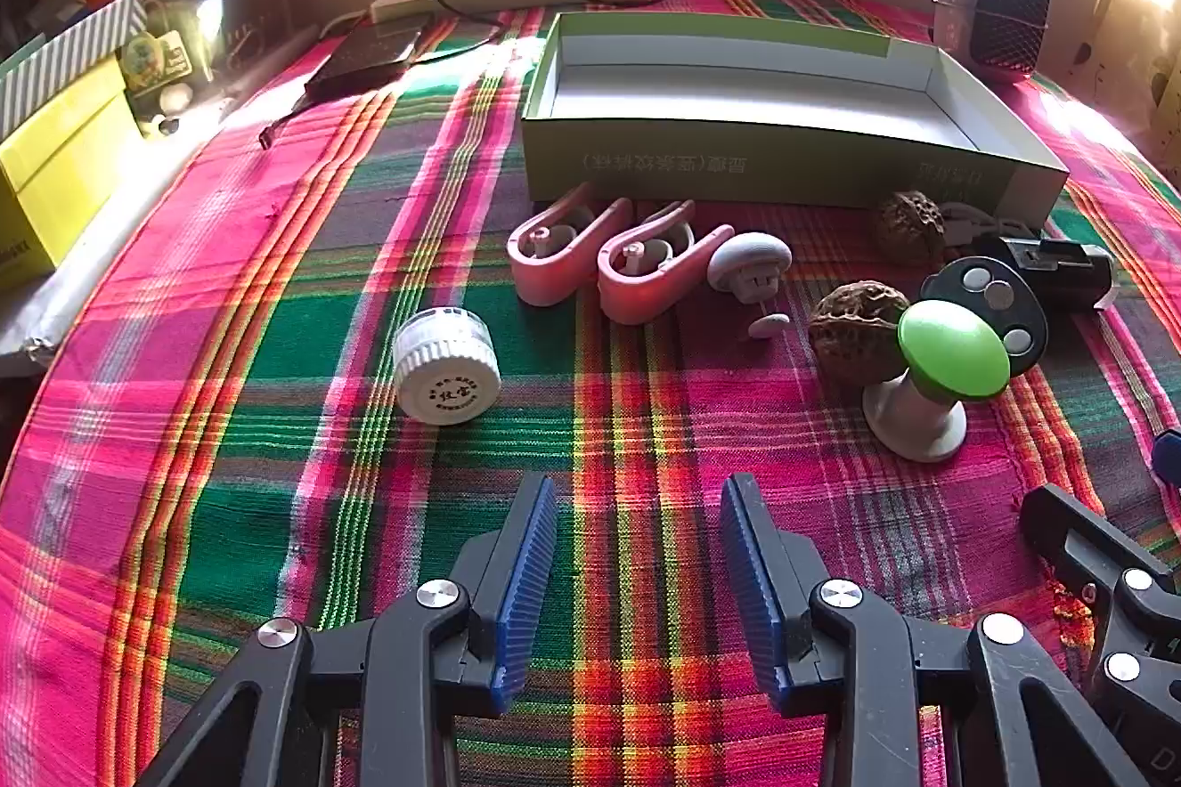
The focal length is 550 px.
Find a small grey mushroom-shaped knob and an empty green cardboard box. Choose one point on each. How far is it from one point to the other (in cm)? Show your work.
Small grey mushroom-shaped knob: pixel (751, 267), depth ≈ 15.4 cm
Empty green cardboard box: pixel (773, 165), depth ≈ 19.0 cm
Gap in the image plane ≈ 4.8 cm
Depth gap = 19.0 - 15.4 = 3.6 cm
Total distance = √(gap in the image plane² + depth gap²) = √(4.8² + 3.6²) = 6.0 cm
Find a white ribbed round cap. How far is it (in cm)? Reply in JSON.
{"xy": [445, 367], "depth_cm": 12.3}
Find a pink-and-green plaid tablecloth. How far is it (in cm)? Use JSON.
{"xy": [221, 458], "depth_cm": 12.8}
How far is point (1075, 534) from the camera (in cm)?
9.8
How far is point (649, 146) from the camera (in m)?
0.183
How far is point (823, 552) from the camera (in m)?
0.119
